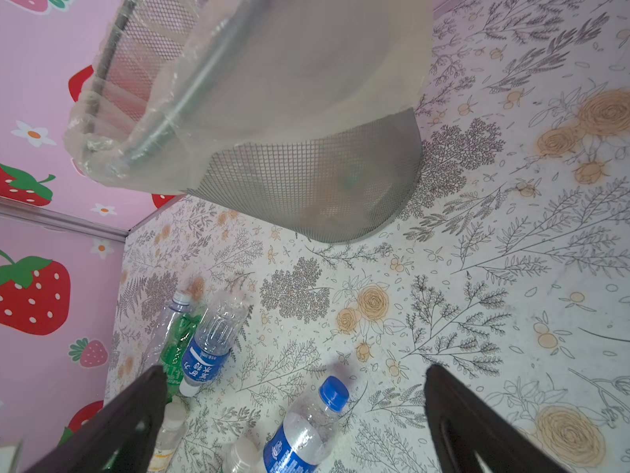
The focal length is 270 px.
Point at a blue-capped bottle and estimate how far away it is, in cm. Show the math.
Location: (301, 444)
Edge pixels: (285, 416), (333, 446)
Apparent size = √((333 − 285)² + (446 − 416)²) = 57 px
True size ≈ 6.1 cm
Depth = focal length × true size ÷ apparent size = 270 × 6.1 ÷ 57 = 28.9 cm
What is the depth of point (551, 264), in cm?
24.2
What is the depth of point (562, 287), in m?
0.234
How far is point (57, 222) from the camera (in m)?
0.730
